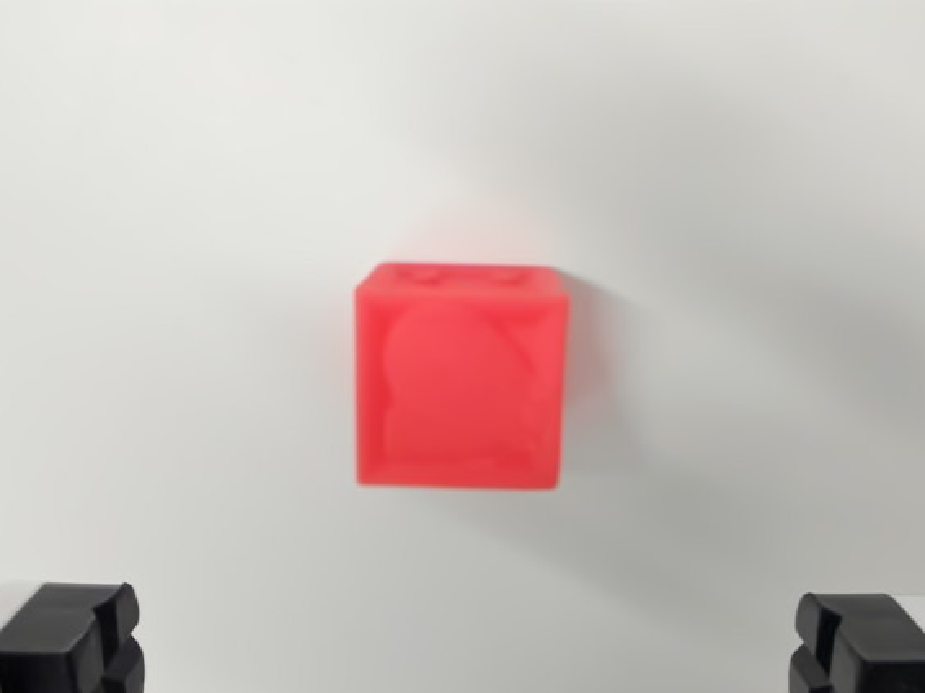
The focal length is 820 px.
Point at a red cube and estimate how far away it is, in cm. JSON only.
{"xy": [459, 343], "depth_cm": 20.8}
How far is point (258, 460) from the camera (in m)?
0.273
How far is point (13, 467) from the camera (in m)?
0.274
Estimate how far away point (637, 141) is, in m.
0.244
